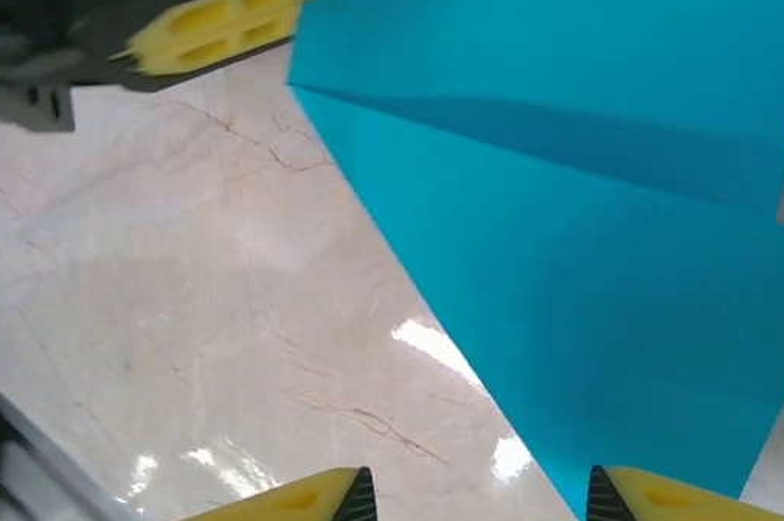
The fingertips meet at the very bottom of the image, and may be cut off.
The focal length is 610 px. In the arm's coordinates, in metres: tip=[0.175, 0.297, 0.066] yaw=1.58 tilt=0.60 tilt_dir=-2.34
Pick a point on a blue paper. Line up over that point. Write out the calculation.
Blue paper: at (638, 324)
Going straight down, the gripper lands at: (555, 431)
Error right in the picture ≈ 0.016 m
Error up in the picture ≈ 0.023 m
Picture right, in the arm's axes = (cos(yaw), sin(yaw)) = (cos(1.58), sin(1.58)) = (-0.009, 1.000)
Picture up, in the arm's axes = (-sin(yaw), cos(yaw)) = (-1.000, -0.009)
Move = error right × picture right + error up × picture up = 0.016 × (-0.009, 1.000) + 0.023 × (-1.000, -0.009) = (-0.023, 0.016) m
Goal = tip + move = (0.175, 0.297) + (-0.023, 0.016) = (0.152, 0.313) m
Distance to move = √((-0.023)² + 0.016²) = 0.028 m
Already lined up (within 0.02 m)? 0.028 ≥ 0.02, so no
